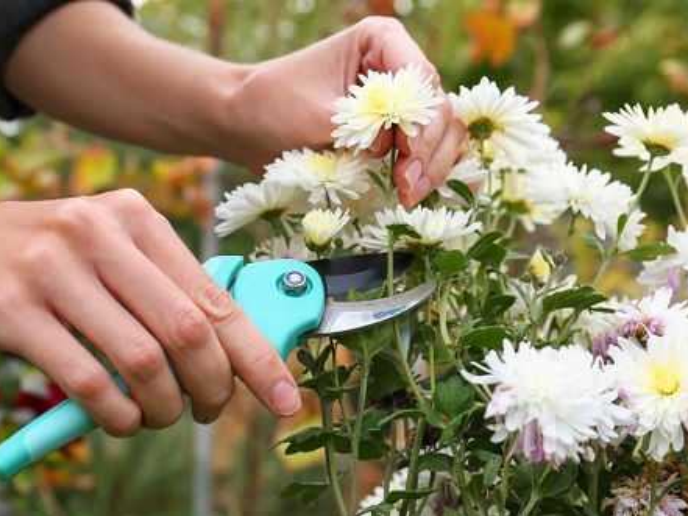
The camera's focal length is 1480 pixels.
> The white chrysanthemum flower near [549, 399]: how wide? Roughly is fine.
57 millimetres
> Work out how far the white chrysanthemum flower near [549, 399] is from the camera's viewpoint. Roughly is fine.
505 millimetres
> Estimate how far the white chrysanthemum flower near [549, 399] lies from the pruning shears near [267, 306] in the physical scene. Roughly is fine.
121 millimetres
